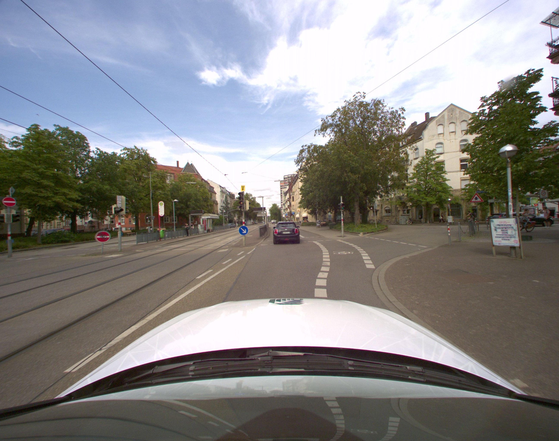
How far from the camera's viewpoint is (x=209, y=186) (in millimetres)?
79636

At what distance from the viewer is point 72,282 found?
600 centimetres

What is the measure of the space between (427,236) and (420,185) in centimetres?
2270

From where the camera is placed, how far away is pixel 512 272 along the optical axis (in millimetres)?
4982

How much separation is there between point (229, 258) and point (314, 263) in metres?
3.70

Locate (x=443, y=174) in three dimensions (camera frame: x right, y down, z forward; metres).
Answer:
(24.97, -6.84, 32.65)

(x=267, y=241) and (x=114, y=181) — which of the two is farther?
(x=114, y=181)

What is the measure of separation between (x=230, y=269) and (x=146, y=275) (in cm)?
255

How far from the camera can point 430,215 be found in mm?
33480

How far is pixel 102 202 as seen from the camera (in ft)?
97.3

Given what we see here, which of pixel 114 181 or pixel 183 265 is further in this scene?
pixel 114 181

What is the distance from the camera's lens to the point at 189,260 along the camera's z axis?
8.95m

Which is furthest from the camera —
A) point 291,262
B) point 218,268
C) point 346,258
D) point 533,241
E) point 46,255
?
point 46,255

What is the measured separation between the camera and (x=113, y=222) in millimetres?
65829

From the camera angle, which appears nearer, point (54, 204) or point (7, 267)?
point (7, 267)

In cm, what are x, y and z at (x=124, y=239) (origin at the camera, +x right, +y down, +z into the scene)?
(-1887, 240, 2478)

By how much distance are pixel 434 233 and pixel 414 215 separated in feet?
93.6

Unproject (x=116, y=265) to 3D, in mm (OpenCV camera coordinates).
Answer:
(-6753, 1860, 8479)

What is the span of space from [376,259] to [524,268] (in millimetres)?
3589

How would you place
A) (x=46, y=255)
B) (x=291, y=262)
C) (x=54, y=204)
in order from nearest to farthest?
(x=291, y=262) < (x=46, y=255) < (x=54, y=204)

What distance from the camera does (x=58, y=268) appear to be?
8.14m

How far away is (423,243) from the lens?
36.1ft

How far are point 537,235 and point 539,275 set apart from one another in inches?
403
